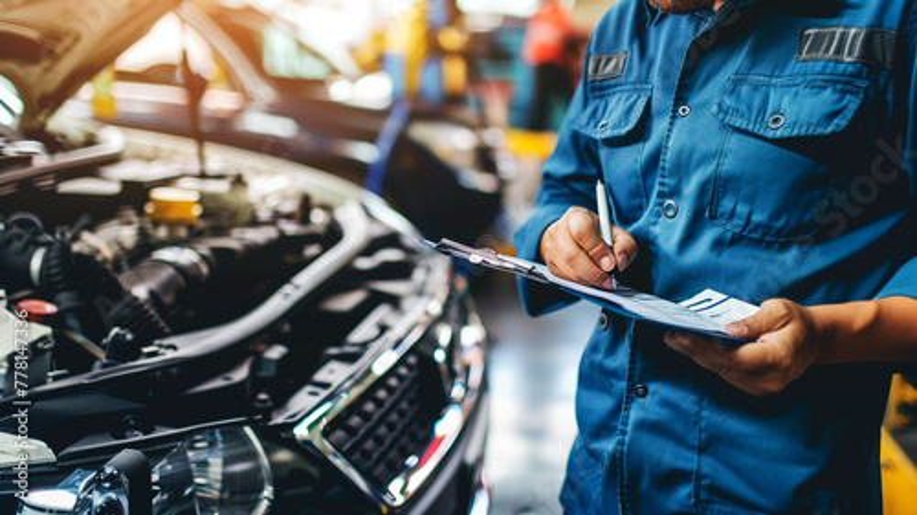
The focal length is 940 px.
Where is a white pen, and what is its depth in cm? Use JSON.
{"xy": [606, 222], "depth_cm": 90.1}
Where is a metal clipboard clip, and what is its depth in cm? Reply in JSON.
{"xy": [486, 259], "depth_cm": 85.8}
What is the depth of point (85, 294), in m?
1.169
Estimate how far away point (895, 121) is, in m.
0.792
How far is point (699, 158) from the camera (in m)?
0.866
